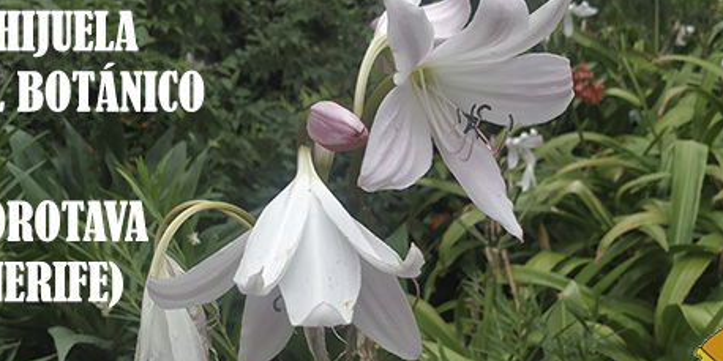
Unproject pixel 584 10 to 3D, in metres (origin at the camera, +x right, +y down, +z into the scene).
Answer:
(1.13, -0.86, 3.83)

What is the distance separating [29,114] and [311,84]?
63.6 inches

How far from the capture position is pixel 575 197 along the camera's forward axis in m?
2.85

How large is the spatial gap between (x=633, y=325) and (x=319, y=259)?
166cm

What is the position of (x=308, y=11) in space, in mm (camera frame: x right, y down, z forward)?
(-281, -898, 4059)

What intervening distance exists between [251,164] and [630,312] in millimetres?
1933

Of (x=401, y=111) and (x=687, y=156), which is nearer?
(x=401, y=111)

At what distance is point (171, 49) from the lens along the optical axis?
12.7 feet

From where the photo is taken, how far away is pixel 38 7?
2.99 m

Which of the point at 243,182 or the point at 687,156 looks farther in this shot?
the point at 243,182

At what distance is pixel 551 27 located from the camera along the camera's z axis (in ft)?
1.92

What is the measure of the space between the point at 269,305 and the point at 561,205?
248 centimetres

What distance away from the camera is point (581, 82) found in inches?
122

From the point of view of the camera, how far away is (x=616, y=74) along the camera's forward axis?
388cm

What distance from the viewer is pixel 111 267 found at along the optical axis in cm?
102

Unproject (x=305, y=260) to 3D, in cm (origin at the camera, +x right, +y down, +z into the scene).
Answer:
(-4, 5, 52)

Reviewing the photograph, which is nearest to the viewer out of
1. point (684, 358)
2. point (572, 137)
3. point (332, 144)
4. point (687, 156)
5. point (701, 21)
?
point (332, 144)

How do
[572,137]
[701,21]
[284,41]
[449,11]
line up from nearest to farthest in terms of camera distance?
1. [449,11]
2. [572,137]
3. [284,41]
4. [701,21]

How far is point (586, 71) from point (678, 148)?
72 cm

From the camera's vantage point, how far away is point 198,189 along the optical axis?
2762mm

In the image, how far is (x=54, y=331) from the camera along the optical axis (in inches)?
75.4

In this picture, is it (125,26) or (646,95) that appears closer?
(125,26)

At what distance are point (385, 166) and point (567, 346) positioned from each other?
1212 mm
